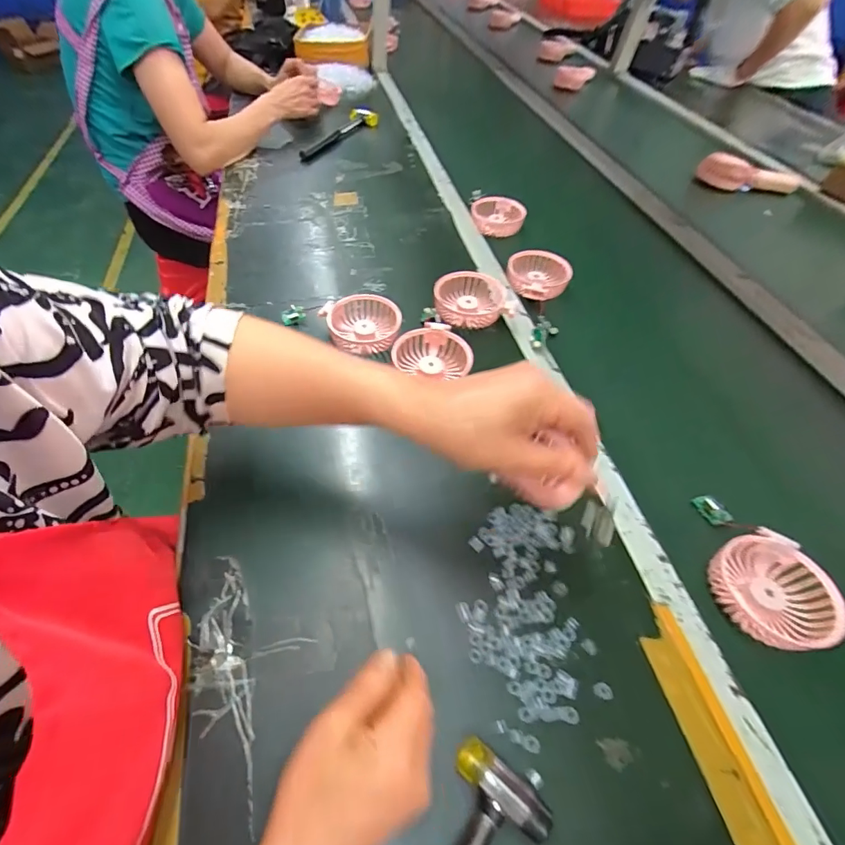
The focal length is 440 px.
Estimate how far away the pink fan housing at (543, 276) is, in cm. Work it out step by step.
Edges: (506, 274), (573, 274)
Physical size ≈ 10.1 cm
Size in pixels = 573 − 506 = 67 px
Depth = focal length × physical size / size in pixels = 440 × 10.1 / 67 = 66.3 cm
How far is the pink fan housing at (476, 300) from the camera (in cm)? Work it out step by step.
Edges: (433, 302), (510, 303)
Physical size ≈ 10.5 cm
Size in pixels = √((510 − 433)² + (303 − 302)²) = 77 px
Depth = focal length × physical size / size in pixels = 440 × 10.5 / 77 = 60.0 cm
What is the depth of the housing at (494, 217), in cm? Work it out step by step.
Edges: (471, 216), (526, 216)
Physical size ≈ 10.0 cm
Size in pixels = 526 − 471 = 55 px
Depth = focal length × physical size / size in pixels = 440 × 10.0 / 55 = 80.0 cm
